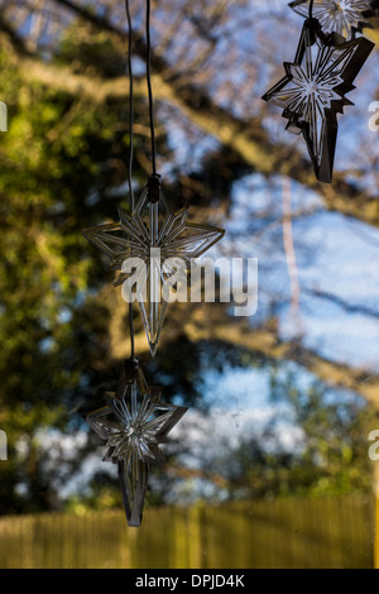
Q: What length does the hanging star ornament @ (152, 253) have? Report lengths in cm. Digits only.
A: 9.0
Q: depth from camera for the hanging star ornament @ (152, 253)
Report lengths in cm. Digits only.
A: 51.3
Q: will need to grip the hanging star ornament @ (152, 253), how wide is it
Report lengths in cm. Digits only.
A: 6.3
